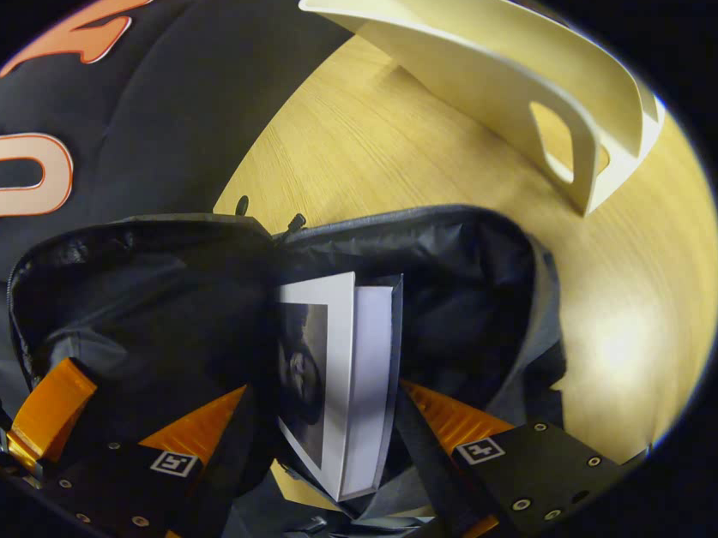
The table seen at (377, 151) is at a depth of 11.3 in.
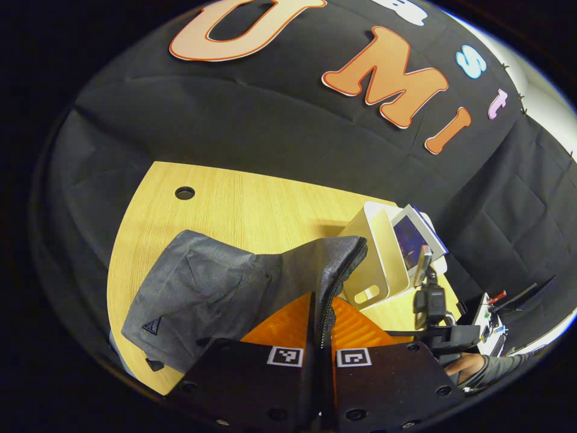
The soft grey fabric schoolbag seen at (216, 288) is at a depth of 12.6 in.
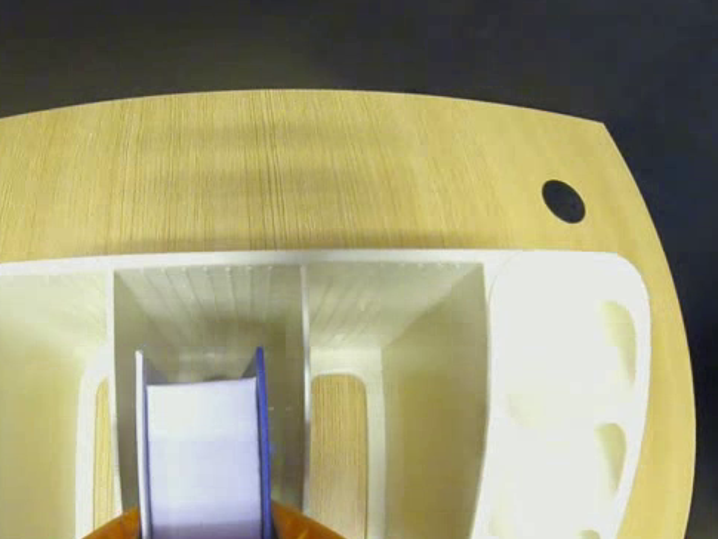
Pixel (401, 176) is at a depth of 16.7 in.
